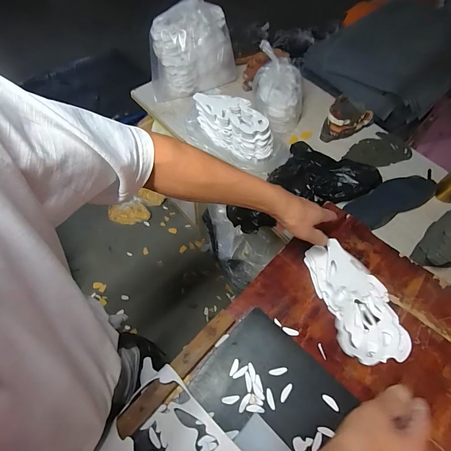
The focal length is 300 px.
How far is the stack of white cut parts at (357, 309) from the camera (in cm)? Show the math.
Edge pixels: (327, 241), (386, 362)
Actual span: about 25.7 cm
Span in the image = sqrt((386 - 327)^2 + (362 - 241)^2) = 135 px
Depth = focal length * actual span / span in the image = 300 * 25.7 / 135 = 57.1 cm
